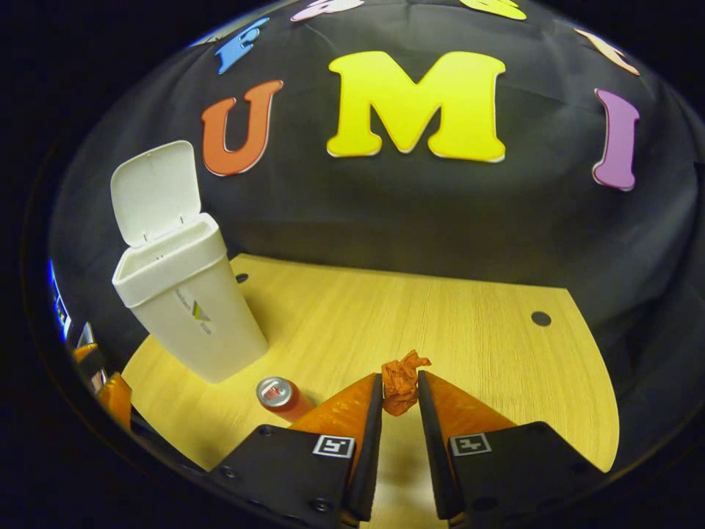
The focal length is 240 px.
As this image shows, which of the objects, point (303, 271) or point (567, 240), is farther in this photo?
point (303, 271)

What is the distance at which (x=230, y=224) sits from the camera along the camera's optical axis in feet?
2.272

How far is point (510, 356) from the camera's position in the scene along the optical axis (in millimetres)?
339

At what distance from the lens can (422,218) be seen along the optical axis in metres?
0.488

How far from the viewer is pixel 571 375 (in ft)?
0.808

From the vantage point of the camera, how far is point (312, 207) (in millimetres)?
561

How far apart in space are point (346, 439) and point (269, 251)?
72.3 centimetres

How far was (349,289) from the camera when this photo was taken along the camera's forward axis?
23.17 inches

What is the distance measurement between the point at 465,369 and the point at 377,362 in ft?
0.526

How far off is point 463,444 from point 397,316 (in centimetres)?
44.8

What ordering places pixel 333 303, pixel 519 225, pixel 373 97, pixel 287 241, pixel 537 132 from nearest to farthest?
pixel 537 132 < pixel 373 97 < pixel 519 225 < pixel 333 303 < pixel 287 241

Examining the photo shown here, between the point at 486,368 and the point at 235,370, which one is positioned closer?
the point at 486,368

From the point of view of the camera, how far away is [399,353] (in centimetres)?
40.2

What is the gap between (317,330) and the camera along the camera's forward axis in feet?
1.564

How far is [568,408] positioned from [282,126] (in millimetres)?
903

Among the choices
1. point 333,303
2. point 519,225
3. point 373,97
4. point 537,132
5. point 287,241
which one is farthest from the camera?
point 287,241

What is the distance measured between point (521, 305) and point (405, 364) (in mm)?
491

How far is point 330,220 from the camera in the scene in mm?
570

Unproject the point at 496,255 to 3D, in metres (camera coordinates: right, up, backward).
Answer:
(0.338, 0.028, -0.483)

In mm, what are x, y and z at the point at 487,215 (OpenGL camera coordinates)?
(279, 121, -425)

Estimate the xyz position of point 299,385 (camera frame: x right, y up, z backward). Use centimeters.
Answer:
(-10.5, -23.8, -36.1)

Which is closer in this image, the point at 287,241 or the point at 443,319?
the point at 443,319

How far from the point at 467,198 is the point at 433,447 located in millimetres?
477
